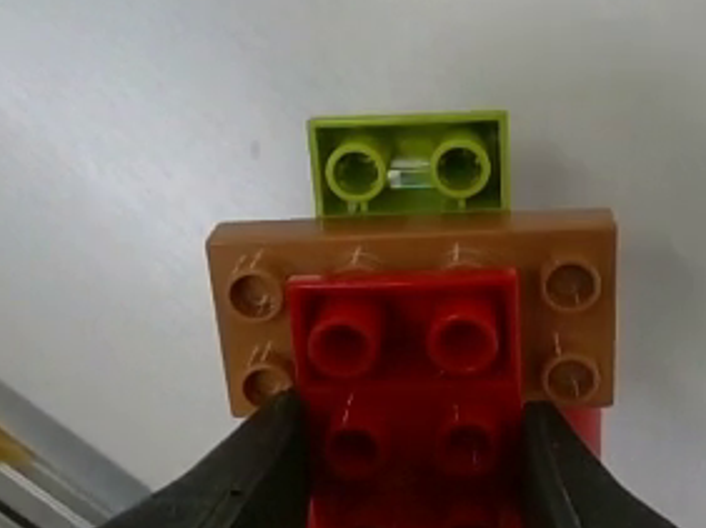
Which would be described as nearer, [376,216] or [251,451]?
[251,451]

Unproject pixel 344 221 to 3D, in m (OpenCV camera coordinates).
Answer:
(-0.001, -0.007, 0.156)

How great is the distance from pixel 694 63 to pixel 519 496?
104 mm

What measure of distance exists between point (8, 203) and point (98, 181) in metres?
0.02

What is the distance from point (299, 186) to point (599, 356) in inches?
3.55

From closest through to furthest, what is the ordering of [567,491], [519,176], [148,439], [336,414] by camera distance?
[567,491] < [336,414] < [519,176] < [148,439]

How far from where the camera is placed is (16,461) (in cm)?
24.8

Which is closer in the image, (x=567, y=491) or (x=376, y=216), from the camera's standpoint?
(x=567, y=491)

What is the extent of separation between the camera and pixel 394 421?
0.455 ft

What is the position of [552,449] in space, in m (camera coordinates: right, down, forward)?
(0.024, 0.022, 0.115)

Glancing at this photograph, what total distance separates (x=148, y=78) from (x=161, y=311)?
52 millimetres

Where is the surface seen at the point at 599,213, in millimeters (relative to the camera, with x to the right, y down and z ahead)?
(38, -8, 150)

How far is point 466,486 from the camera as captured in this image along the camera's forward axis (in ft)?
0.46

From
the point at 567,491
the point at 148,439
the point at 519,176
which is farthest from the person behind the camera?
the point at 148,439

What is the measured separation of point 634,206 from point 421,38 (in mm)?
57

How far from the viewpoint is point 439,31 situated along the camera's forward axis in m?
0.20

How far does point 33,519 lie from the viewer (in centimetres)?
25.2

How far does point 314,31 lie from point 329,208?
0.196 feet

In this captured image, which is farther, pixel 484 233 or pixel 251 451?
pixel 484 233

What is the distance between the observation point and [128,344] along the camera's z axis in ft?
0.77

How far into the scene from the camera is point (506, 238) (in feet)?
0.47

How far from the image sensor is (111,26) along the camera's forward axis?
0.697 ft

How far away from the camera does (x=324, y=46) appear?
8.12 inches
